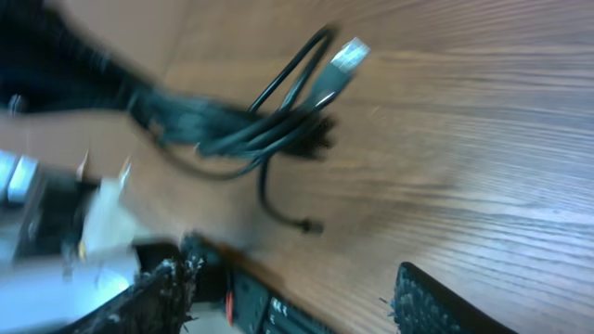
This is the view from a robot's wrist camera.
- camera depth of pixel [439, 76] (mm): 364
- camera range gap pixel [122, 195] over pixel [61, 277] (mm): 553
- pixel [496, 277] distance from viewpoint (mm): 278
- camera proximity pixel [406, 137] vs pixel [141, 289]: pixel [141, 289]
- pixel [472, 290] observed depth (mm): 287
